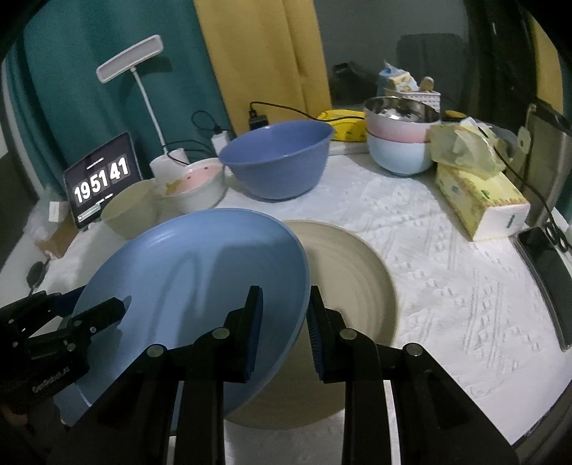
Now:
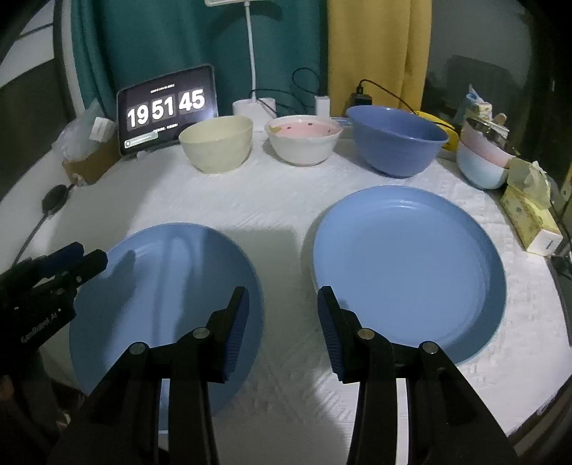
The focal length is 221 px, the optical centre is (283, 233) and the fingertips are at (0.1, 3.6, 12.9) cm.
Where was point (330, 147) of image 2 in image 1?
[216, 189]
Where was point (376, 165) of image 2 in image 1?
[263, 194]
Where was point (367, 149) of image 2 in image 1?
[246, 182]
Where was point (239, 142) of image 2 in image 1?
[139, 209]
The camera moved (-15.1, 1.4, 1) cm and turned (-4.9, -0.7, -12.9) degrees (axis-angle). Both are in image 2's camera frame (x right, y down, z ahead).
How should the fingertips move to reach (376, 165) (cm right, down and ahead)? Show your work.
Match in image 1: (263, 194)
Lens distortion: too large to triangulate
Depth by eye ≈ 29.2 cm
Right of the camera ≈ 13.8 cm
Down from the camera ≈ -10.0 cm
From the fingertips = (right, down, depth) − fingertips = (13.8, -10.0, 29.2) − (0.1, 3.6, 12.9) = (13.7, -13.6, 16.3) cm
Is that point where the fingertips would close? no
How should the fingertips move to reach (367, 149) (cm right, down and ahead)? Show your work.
Match in image 1: (246, 182)
Lens distortion: too large to triangulate
Depth by eye ≈ 28.2 cm
Right of the camera ≈ 12.0 cm
Down from the camera ≈ -12.0 cm
From the fingertips = (right, down, depth) − fingertips = (12.0, -12.0, 28.2) − (0.1, 3.6, 12.9) = (11.9, -15.6, 15.3) cm
Is that point where the fingertips would close? no
